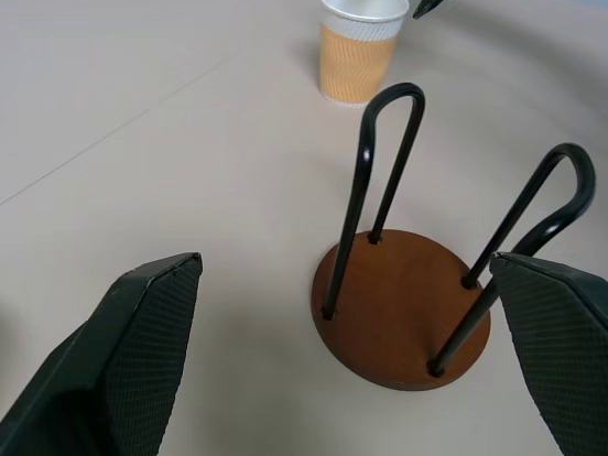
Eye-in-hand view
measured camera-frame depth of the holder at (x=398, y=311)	0.24 meters
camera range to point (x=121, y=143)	0.34 meters
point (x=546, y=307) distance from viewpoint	0.08 meters
